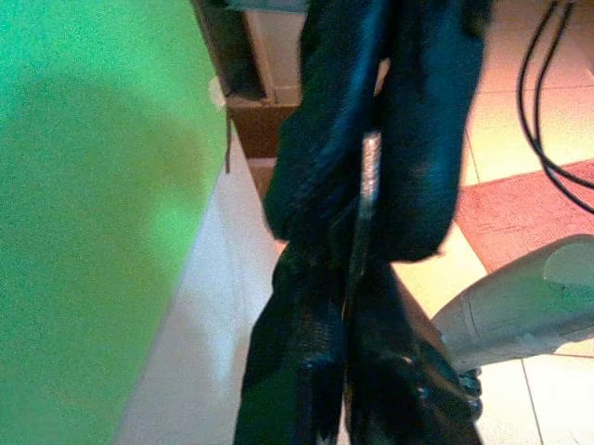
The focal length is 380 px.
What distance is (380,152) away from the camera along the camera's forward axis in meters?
0.065

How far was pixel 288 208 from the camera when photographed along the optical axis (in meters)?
0.070

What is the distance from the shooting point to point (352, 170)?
68mm

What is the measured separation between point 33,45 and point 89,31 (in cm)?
6.2

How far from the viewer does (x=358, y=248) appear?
6.5cm

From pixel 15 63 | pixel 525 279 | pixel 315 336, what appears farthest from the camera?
pixel 525 279

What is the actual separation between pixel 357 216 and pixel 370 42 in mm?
32

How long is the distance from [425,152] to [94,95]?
0.338m

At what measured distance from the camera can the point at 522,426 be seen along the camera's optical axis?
0.805m

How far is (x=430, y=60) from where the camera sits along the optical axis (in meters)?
0.063

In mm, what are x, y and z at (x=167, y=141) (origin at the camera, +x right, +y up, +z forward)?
(-148, 94, 420)

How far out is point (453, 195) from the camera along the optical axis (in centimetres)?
6.4

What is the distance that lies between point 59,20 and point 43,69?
45mm

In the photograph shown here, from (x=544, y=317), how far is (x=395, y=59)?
36.1 centimetres

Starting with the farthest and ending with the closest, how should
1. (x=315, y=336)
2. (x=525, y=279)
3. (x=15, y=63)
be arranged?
1. (x=525, y=279)
2. (x=15, y=63)
3. (x=315, y=336)

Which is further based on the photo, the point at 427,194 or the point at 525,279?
the point at 525,279

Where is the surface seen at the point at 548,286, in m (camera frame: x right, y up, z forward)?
(0.224, -0.055, 0.335)

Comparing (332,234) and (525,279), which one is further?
(525,279)

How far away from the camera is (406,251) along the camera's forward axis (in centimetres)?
6.8

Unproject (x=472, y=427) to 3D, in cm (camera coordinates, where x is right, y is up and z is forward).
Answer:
(2.8, -3.3, 6.1)

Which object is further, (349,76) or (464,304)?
(464,304)

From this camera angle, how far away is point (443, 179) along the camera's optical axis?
6.2cm

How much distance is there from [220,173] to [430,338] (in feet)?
1.687
